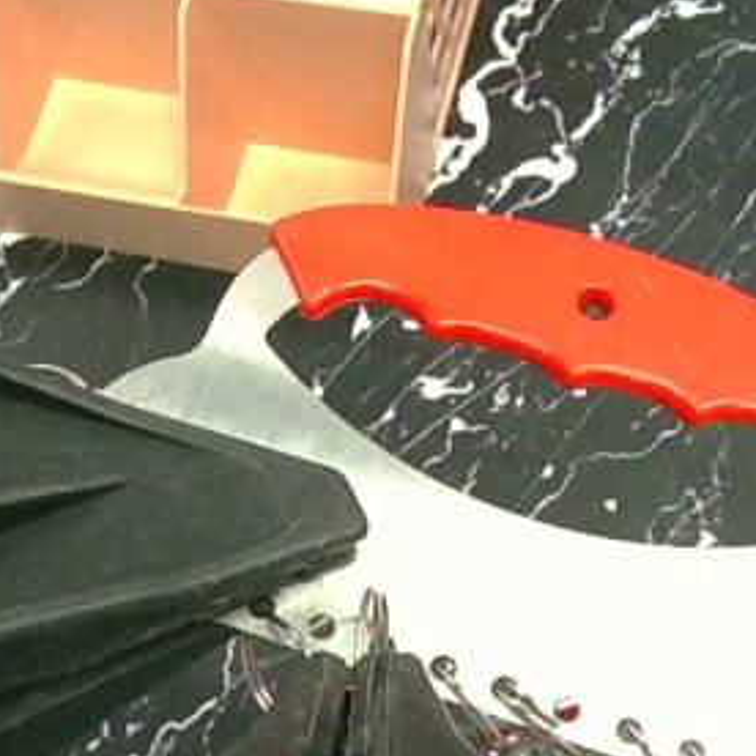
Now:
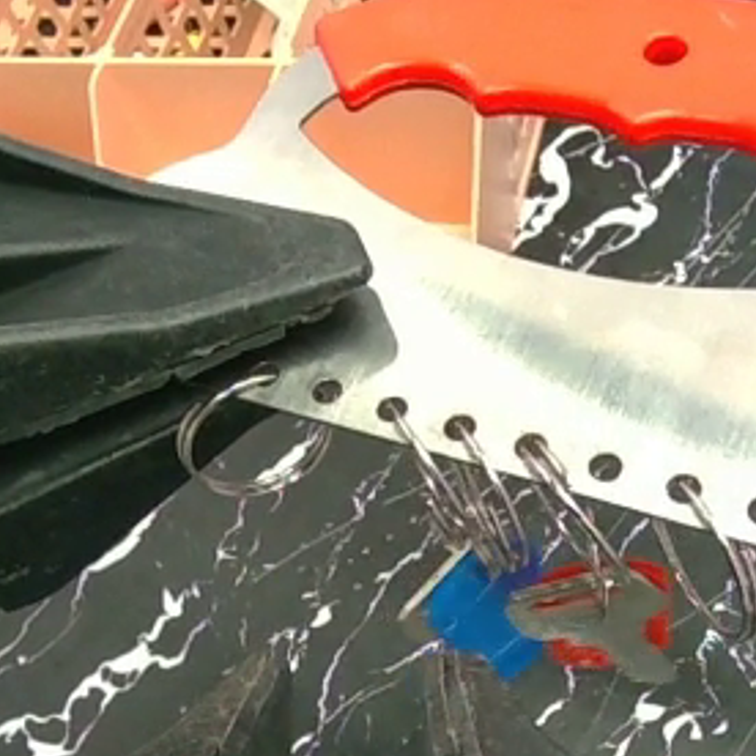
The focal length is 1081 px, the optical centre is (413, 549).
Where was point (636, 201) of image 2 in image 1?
[556, 152]
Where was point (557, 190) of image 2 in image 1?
[475, 132]
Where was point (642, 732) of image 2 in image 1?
hidden
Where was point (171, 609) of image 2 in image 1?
hidden
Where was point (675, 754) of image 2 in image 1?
hidden
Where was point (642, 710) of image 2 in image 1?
hidden
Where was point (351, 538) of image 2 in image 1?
hidden
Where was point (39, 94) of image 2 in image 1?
out of view
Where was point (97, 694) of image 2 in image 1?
out of view
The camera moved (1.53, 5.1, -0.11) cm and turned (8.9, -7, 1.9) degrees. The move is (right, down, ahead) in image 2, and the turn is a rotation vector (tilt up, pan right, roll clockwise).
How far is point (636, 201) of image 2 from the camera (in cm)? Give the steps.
Same point in image 1: (556, 152)
Lens distortion: small
With the camera's turn undone = (556, 152) rotated by (-8.9, 7, -1.9) degrees = (674, 321)
Disparity in y = 321 - 201 = 120 px
Pixels from centre = 321 - 549 = -228 px
Depth = (focal length × move down - pixels from centre × move ahead) / disparity = (1081 × 5.1 - (-228) × (-0.11)) / 120 = (5513.1 - 25.08) / 120 = 5488.02 / 120 = 45.7 cm
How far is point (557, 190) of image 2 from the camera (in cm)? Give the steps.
Same point in image 1: (475, 132)
Lens distortion: small
With the camera's turn undone = (475, 132) rotated by (-8.9, 7, -1.9) degrees = (593, 307)
Disparity in y = 307 - 190 = 117 px
Pixels from centre = 307 - 549 = -242 px
Depth = (focal length × move down - pixels from centre × move ahead) / disparity = (1081 × 5.1 - (-242) × (-0.11)) / 117 = (5513.1 - 26.62) / 117 = 5486.48 / 117 = 46.9 cm
